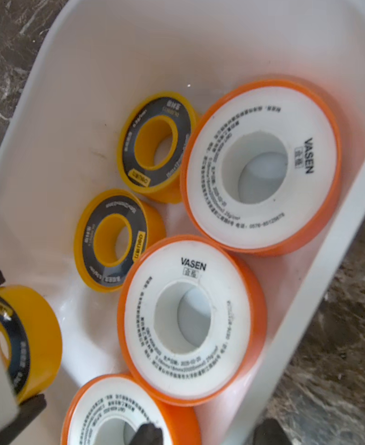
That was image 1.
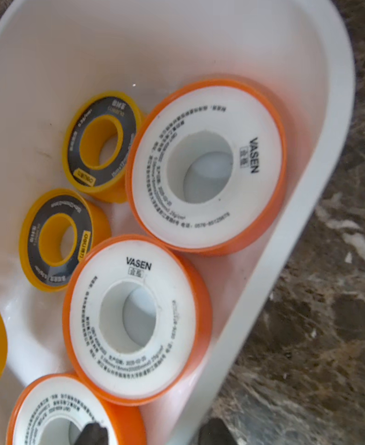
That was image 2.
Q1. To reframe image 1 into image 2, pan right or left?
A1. right

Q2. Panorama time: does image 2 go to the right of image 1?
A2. yes

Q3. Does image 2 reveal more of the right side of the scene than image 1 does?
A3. yes

